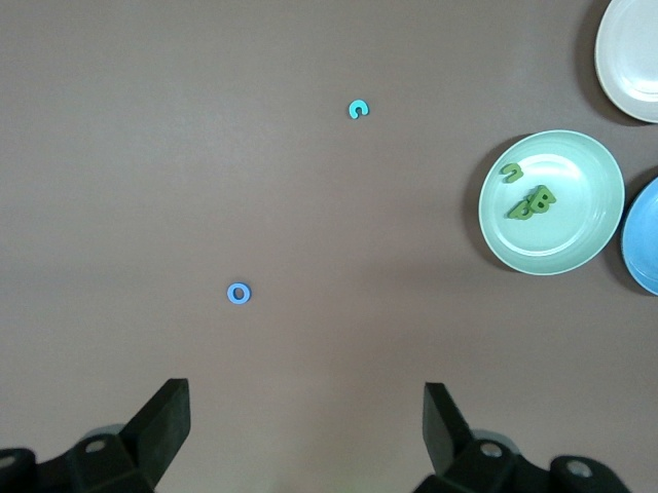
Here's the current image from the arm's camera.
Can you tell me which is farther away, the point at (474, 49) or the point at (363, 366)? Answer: the point at (363, 366)
